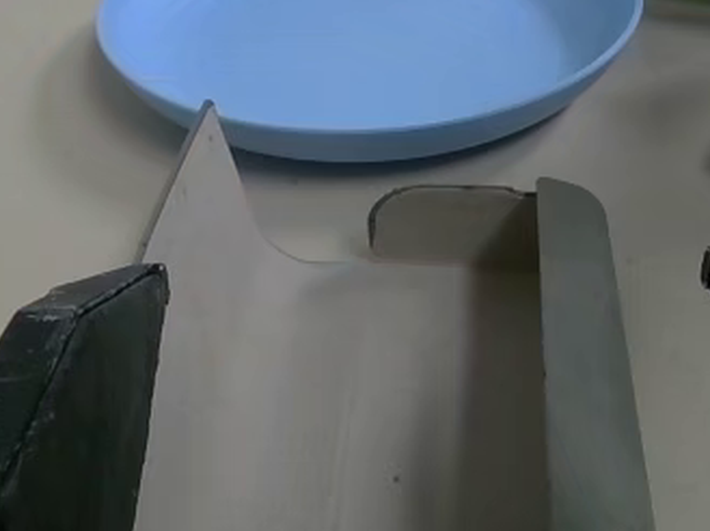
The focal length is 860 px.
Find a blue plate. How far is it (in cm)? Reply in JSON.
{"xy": [372, 11], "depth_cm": 32.5}
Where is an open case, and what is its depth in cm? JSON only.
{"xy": [393, 424], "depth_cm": 18.4}
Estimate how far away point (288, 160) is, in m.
0.252
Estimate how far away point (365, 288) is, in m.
0.210
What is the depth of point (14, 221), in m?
0.238
